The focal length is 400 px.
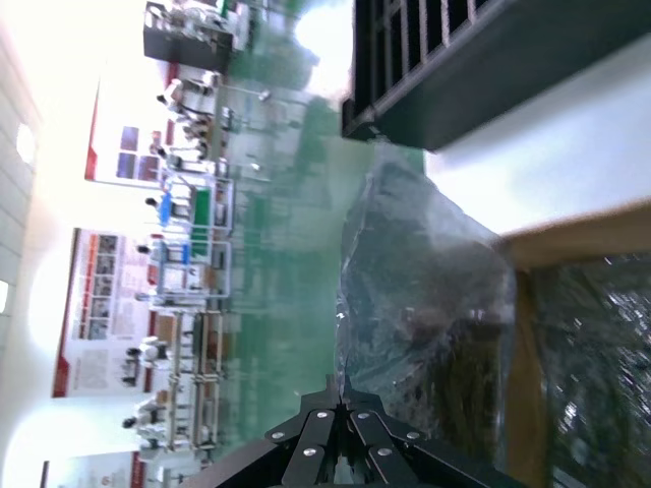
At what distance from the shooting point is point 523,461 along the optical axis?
0.390 m

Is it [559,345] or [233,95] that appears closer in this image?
[559,345]

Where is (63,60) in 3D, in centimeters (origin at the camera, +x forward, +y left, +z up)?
(714.4, 469.4, 329.2)

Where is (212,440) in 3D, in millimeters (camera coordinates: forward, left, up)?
(6022, 1683, -3018)

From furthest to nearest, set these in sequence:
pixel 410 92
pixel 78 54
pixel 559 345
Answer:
pixel 78 54 > pixel 410 92 > pixel 559 345

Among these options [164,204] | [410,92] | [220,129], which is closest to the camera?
[410,92]

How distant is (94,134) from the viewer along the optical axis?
23.557 feet

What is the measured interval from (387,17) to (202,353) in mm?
6172

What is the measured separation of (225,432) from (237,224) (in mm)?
3128

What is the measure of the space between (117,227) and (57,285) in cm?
134.6

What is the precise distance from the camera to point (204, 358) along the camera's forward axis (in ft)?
19.890

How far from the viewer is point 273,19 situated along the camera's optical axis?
5.239m

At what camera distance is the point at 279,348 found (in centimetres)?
387.2

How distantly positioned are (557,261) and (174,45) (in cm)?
823.7

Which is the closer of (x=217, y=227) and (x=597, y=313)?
(x=597, y=313)

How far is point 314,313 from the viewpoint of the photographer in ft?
10.223

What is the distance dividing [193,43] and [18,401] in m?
6.597

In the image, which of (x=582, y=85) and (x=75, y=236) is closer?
(x=582, y=85)

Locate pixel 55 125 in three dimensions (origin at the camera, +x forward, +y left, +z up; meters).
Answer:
(6.953, 4.710, 2.055)

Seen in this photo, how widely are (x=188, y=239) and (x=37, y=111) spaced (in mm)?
3305

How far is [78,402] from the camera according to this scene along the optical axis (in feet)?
21.178

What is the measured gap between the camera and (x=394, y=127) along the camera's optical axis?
1.795 feet

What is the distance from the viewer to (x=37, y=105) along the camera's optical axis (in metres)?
6.498
